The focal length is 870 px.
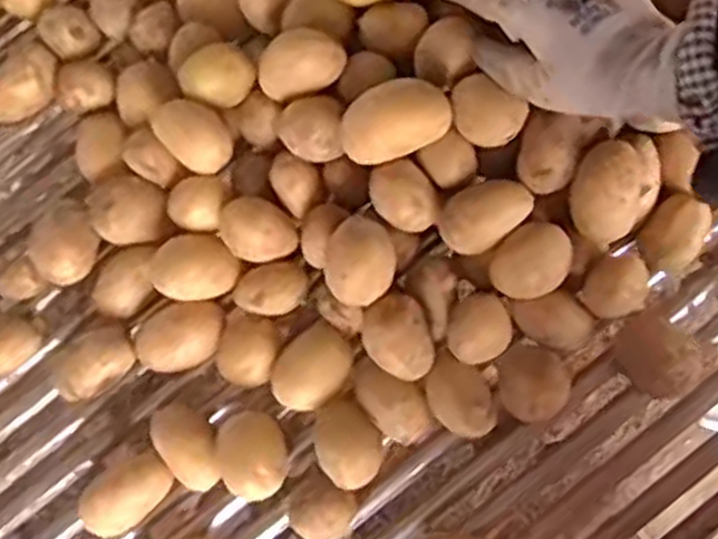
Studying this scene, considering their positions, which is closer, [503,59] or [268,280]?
[503,59]

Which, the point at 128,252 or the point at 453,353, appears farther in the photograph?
the point at 128,252

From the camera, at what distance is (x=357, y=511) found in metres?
0.620

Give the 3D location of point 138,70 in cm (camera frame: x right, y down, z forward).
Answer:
(-16.4, -14.8, 66.6)

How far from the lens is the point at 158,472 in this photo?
629 mm

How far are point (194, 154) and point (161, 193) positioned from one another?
5.3 cm

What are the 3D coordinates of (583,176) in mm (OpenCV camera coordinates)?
(148, -61, 564)

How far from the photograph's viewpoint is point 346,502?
0.606 metres

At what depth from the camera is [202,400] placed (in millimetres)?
667

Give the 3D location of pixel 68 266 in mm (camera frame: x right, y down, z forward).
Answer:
(-212, -2, 654)

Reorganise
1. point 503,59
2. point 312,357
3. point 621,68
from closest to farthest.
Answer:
point 621,68 → point 503,59 → point 312,357

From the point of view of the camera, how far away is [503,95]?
55.9cm

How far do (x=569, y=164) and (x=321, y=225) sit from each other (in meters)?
0.182

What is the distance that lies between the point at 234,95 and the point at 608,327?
0.311 m

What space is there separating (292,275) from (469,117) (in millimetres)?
171

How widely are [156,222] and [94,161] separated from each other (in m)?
0.070

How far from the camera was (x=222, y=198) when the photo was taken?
2.084ft

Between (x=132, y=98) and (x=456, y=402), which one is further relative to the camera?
(x=132, y=98)

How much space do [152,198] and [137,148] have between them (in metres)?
0.037

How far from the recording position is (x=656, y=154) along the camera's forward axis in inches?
23.18

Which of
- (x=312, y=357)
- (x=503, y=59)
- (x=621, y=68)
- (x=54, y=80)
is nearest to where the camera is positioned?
(x=621, y=68)

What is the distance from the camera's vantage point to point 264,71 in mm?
616

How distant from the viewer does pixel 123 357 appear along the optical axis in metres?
0.649
